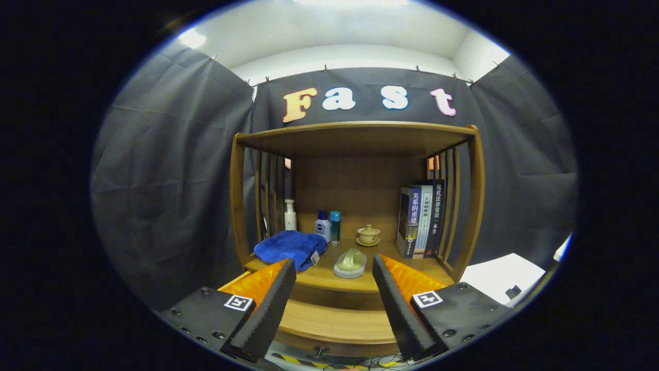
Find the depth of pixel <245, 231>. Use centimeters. roughly 39.9 cm
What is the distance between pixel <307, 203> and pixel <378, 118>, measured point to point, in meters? roughly 0.901 m
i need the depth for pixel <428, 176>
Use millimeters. roughly 578 mm
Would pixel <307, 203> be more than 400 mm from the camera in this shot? yes
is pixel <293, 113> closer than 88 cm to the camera no
